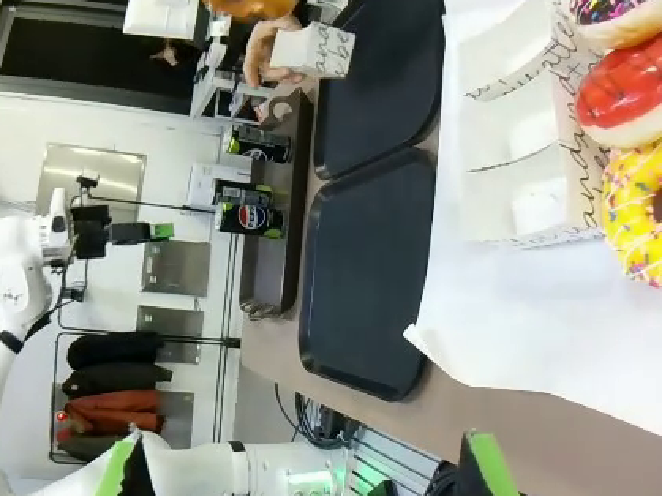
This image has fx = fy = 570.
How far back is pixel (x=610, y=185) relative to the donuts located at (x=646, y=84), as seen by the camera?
~4.5 cm
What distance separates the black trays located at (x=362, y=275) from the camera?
~69.1 cm
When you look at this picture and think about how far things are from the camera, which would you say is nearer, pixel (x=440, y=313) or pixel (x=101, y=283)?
pixel (x=440, y=313)
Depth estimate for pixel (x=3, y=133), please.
~300.3 cm
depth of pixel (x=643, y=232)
~28.0 cm
